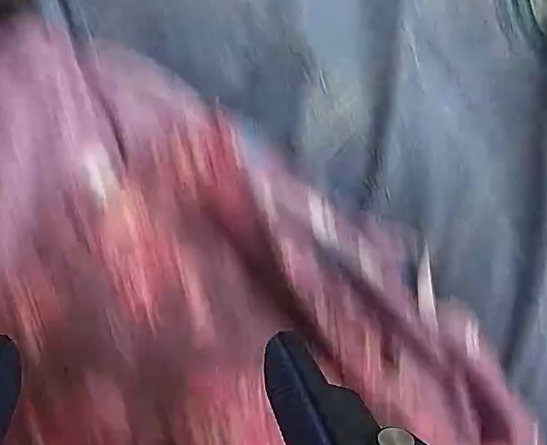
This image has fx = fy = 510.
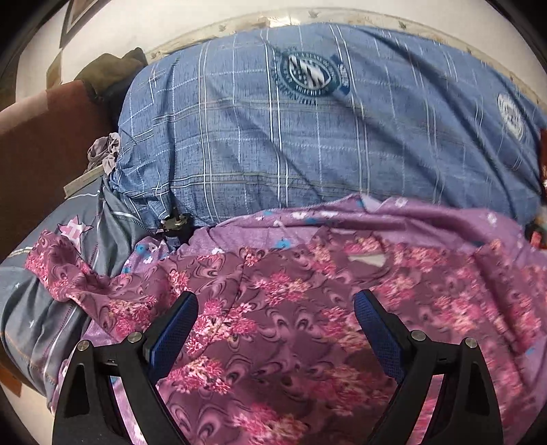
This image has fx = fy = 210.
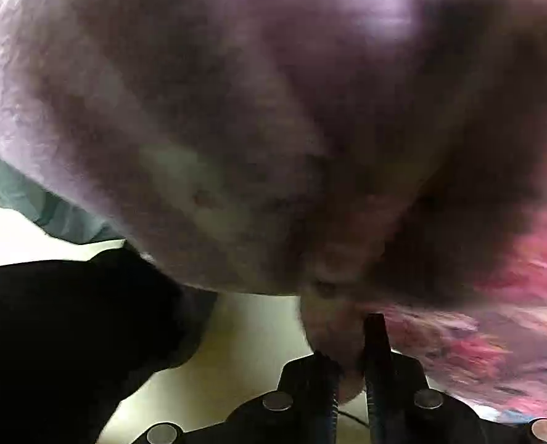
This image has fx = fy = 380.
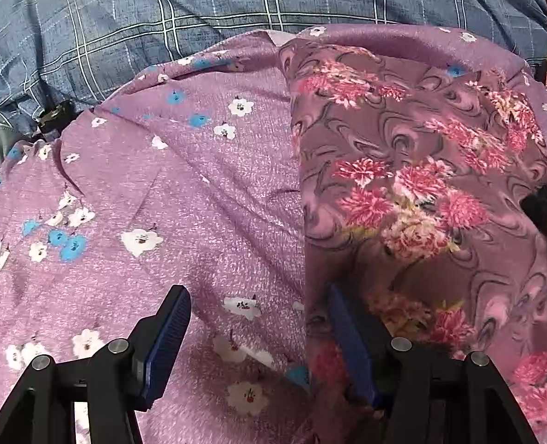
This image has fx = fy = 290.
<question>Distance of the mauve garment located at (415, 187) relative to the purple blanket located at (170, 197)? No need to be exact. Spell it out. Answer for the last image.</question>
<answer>sixteen centimetres</answer>
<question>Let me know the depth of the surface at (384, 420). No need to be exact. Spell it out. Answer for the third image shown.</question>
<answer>seven centimetres</answer>
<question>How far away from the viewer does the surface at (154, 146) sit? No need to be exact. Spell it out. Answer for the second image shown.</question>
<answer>thirty-five centimetres</answer>
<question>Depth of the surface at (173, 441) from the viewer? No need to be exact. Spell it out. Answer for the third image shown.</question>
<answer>six centimetres</answer>
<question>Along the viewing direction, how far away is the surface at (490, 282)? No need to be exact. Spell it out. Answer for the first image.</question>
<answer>thirty-six centimetres</answer>
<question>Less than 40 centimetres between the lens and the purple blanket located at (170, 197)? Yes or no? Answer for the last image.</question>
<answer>yes</answer>
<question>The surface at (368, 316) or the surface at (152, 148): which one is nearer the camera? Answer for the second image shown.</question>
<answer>the surface at (368, 316)</answer>
